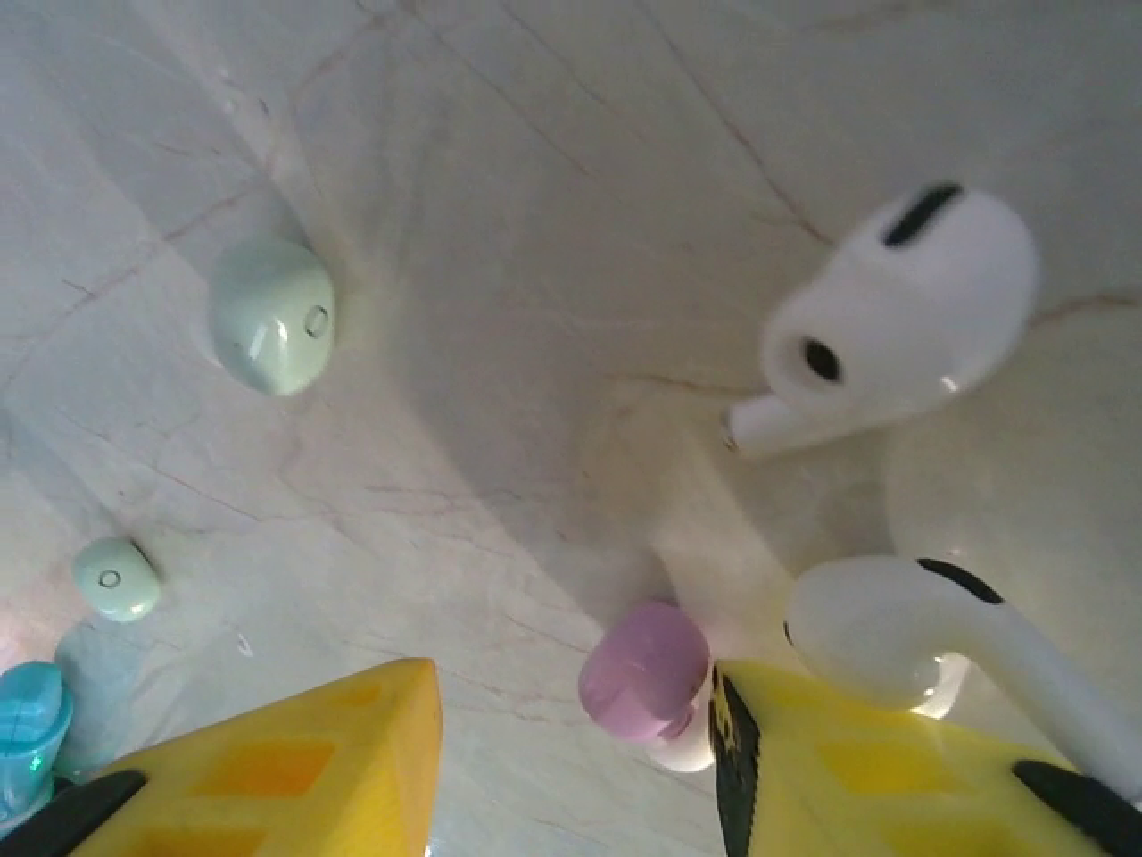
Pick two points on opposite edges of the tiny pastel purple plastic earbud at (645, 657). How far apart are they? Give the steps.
Real size: about 1.9 cm
Opposite edges: (639, 743), (649, 603)
Size in the image = sqrt((649 - 639)^2 + (743 - 603)^2) = 140 px
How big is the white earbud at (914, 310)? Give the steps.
Real size: about 3.2 cm
Opposite edges: (770, 454), (1013, 212)
Size in the image = sqrt((1013 - 770)^2 + (454 - 212)^2) = 343 px
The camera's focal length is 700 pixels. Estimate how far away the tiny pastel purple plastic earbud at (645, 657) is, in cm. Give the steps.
Distance = focal length * real size / size in the image = 700 * 1.9 / 140 = 9.5 cm
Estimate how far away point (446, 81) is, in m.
0.074
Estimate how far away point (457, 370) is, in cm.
9.4
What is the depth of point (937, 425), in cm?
6.8
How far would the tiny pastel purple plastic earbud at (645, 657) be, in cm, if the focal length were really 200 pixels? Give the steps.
Distance = focal length * real size / size in the image = 200 * 1.9 / 140 = 2.7 cm
